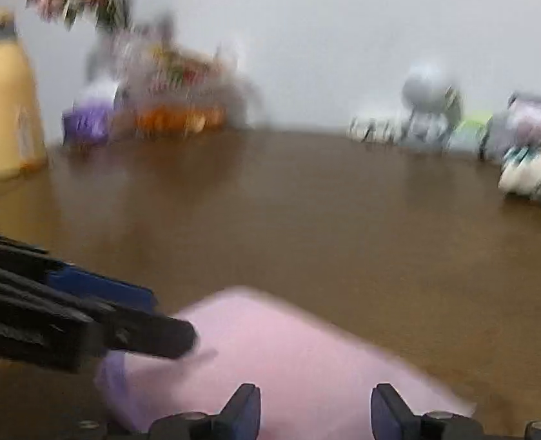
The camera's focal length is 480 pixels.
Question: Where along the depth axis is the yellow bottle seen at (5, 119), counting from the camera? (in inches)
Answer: Approx. 31.6 inches

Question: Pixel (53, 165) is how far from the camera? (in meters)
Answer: Approx. 0.843 meters

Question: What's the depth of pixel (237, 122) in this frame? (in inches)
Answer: Approx. 40.2 inches

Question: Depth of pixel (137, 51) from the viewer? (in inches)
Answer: Approx. 35.8 inches

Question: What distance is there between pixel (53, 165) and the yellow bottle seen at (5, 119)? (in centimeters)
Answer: Approx. 13.3 centimeters

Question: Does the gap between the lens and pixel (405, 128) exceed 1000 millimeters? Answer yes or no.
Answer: No

